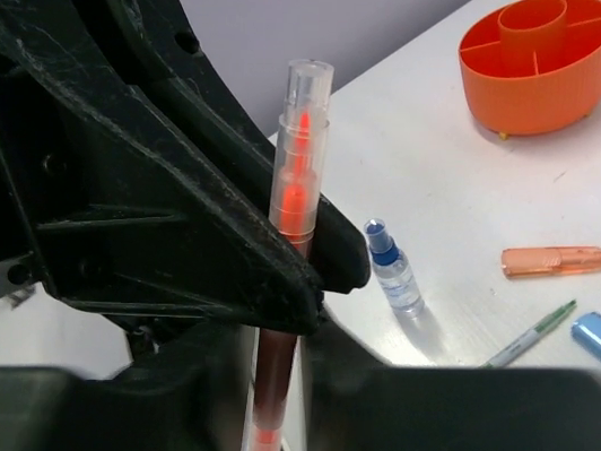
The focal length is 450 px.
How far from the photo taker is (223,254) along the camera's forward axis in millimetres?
96

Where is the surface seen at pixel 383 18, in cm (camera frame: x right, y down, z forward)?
(13.8, -34.5, 74.6)

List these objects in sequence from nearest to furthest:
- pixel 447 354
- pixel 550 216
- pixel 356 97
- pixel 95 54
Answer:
pixel 95 54, pixel 447 354, pixel 550 216, pixel 356 97

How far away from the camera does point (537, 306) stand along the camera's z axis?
1.288 feet

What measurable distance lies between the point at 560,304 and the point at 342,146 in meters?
0.352

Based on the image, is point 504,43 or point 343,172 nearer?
point 504,43

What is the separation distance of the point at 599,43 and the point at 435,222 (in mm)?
239

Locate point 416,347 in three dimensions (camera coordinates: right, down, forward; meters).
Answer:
(0.108, 0.114, 0.413)

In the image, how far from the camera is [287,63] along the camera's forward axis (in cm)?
71.8

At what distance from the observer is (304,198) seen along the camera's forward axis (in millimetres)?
90

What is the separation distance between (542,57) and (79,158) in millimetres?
485

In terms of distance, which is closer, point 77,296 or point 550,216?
point 77,296

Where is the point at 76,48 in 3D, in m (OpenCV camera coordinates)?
(-0.052, -0.041, 0.102)

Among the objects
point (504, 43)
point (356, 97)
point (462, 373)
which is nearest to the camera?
point (462, 373)

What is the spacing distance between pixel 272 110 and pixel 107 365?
1.527 ft

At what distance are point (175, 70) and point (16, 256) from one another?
2.78 inches

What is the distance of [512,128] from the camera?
496 millimetres

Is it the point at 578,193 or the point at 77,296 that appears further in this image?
the point at 578,193

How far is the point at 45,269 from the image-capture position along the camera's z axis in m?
0.118

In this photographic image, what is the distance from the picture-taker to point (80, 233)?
0.398ft

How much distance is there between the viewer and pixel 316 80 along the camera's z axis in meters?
0.082

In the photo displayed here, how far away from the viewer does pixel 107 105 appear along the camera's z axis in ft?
0.320

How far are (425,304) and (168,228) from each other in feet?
1.232
